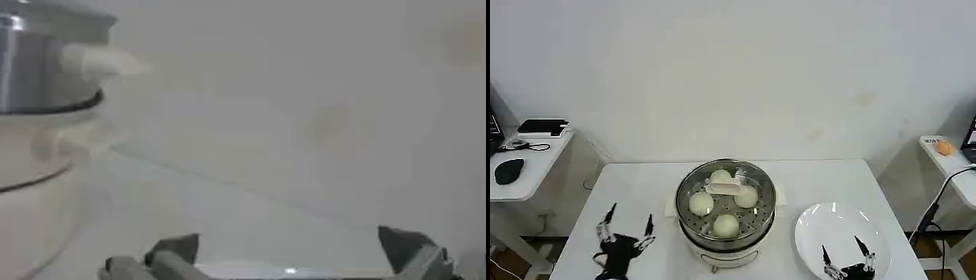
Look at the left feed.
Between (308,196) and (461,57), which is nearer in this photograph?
(461,57)

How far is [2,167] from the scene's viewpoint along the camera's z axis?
1.004 feet

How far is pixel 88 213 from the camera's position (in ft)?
1.69

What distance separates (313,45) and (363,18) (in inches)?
3.22

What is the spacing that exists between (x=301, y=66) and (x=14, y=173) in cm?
44.2

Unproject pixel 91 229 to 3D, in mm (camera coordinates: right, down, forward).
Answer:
(-161, 95, 483)

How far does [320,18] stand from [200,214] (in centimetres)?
32.7

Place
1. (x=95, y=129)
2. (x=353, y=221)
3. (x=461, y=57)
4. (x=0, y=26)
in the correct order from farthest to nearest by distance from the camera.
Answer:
(x=353, y=221) → (x=461, y=57) → (x=95, y=129) → (x=0, y=26)

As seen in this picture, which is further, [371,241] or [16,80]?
[371,241]

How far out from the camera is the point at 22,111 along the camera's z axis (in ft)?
0.99

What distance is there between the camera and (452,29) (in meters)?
0.61

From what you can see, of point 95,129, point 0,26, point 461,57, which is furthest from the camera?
point 461,57

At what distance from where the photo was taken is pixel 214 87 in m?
0.69

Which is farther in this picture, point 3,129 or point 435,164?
point 435,164

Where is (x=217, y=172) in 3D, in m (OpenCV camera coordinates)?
(-0.040, 0.051, 0.711)

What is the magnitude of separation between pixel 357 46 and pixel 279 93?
0.14 metres

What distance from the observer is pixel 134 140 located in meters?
0.73

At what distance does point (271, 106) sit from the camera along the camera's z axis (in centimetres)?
67.7

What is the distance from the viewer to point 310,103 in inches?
26.24

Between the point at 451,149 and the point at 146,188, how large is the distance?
44.9 cm

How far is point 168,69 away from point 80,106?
35.8 centimetres

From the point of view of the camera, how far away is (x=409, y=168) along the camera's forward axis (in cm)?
66.1

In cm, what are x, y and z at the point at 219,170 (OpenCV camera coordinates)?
(-3.5, 4.9, 71.0)
